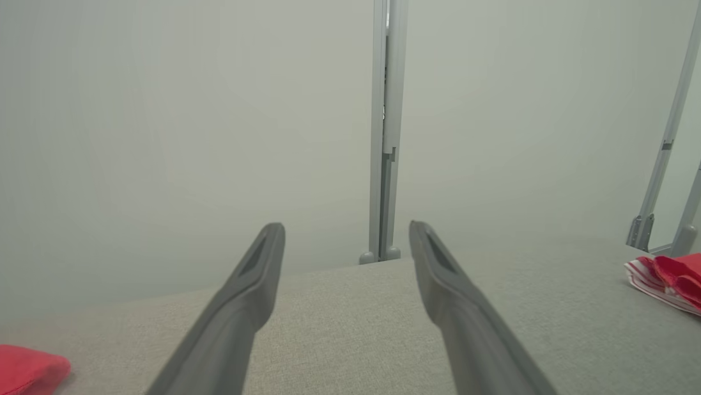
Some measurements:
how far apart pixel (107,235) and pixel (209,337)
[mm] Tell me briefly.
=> It's about 698 mm.
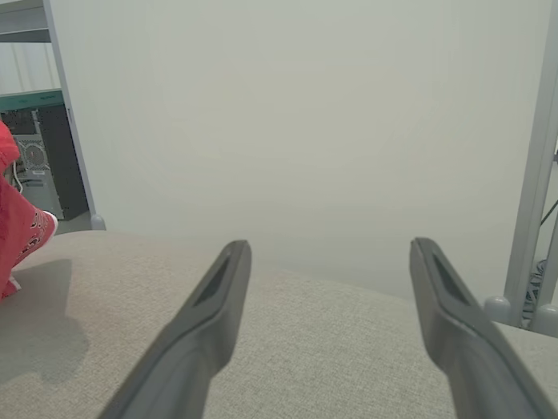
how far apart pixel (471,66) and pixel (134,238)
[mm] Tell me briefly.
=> It's about 542 mm.
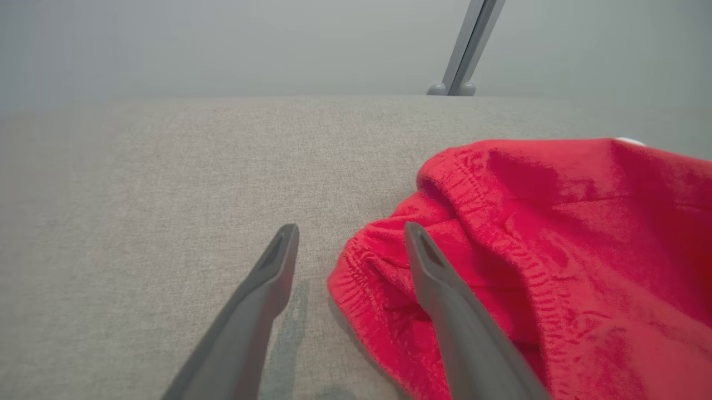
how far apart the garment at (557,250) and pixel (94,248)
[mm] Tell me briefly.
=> It's about 244 mm.
